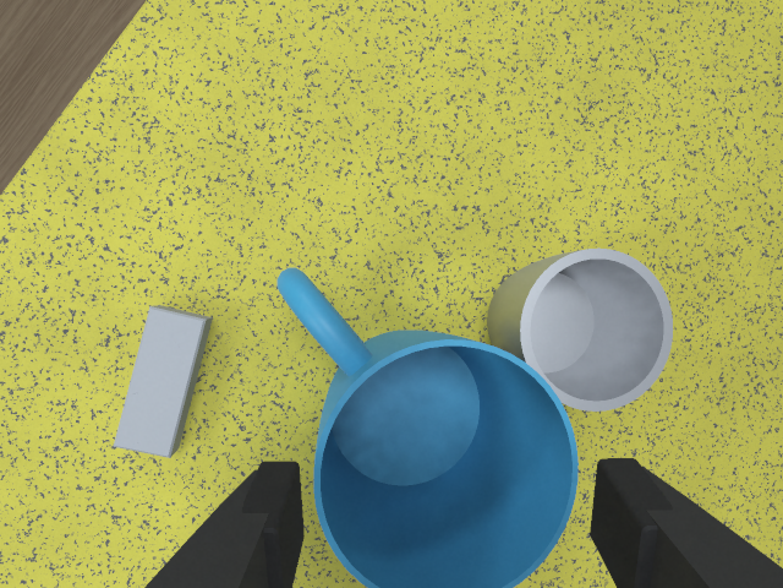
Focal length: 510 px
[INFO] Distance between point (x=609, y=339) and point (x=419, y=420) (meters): 0.087 m
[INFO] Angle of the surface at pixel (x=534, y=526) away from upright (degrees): 1 deg
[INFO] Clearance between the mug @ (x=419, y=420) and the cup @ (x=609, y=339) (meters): 0.005 m
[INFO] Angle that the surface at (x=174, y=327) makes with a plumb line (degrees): 90 deg
